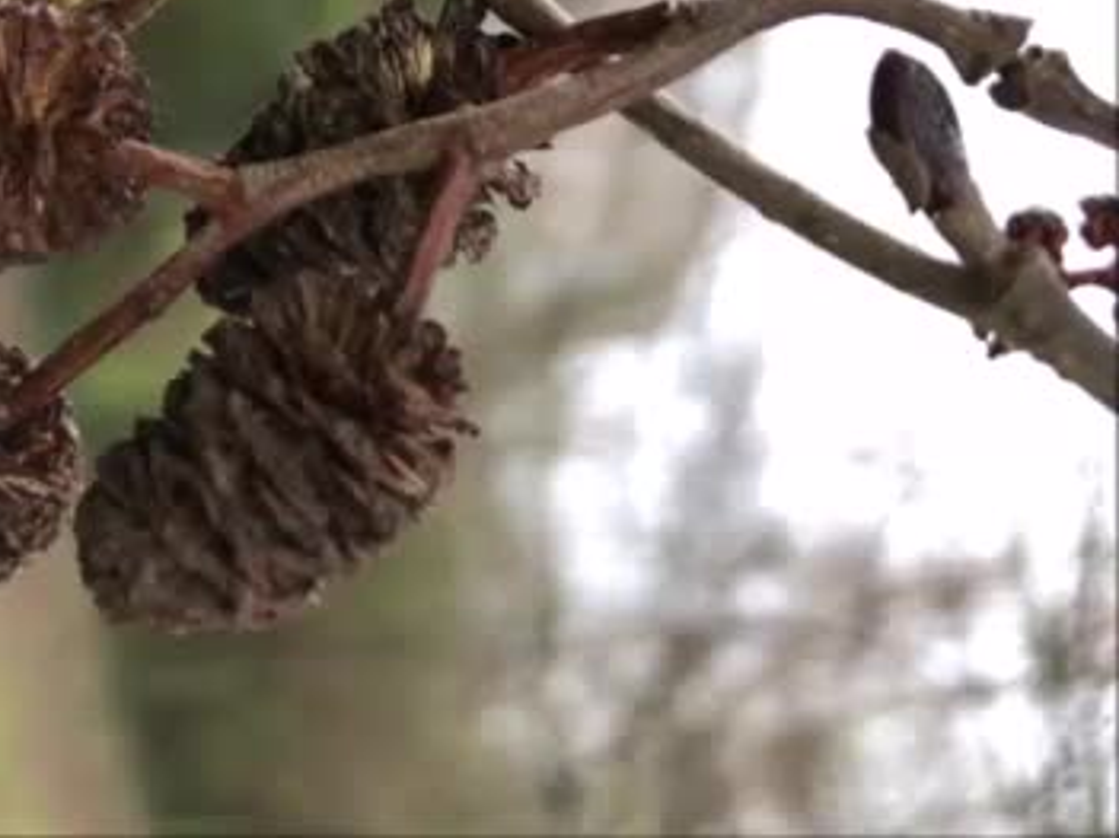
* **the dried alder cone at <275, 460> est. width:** 1.0 cm
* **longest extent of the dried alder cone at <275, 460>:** 1.7 cm
